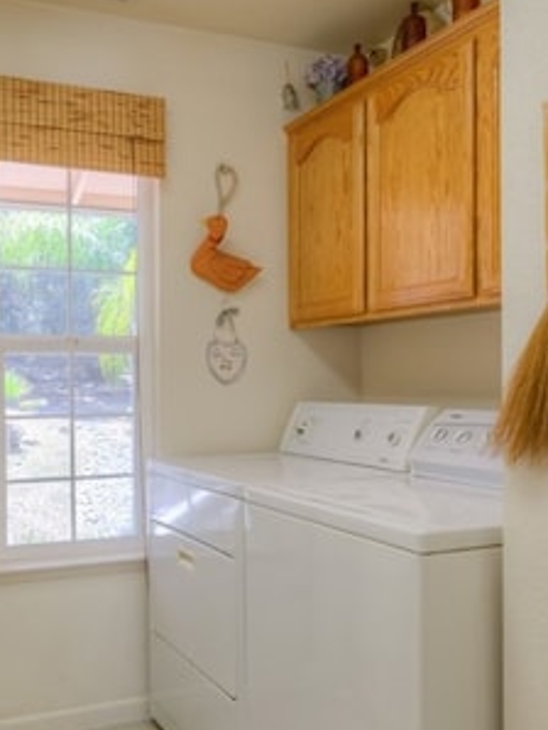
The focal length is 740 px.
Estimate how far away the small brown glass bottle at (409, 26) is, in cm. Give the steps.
Edge pixels: (419, 2), (395, 51)
Real span ≈ 17.2 cm
Span in pixels = √((419 - 395)² + (51 - 2)²) = 55 px
Depth = focal length × real span / span in pixels = 740 × 17.2 / 55 = 231.4 cm
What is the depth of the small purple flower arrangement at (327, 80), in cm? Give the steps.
Edge pixels: (325, 53), (325, 100)
Real span ≈ 17.0 cm
Span in pixels = 100 - 53 = 47 px
Depth = focal length × real span / span in pixels = 740 × 17.0 / 47 = 267.7 cm
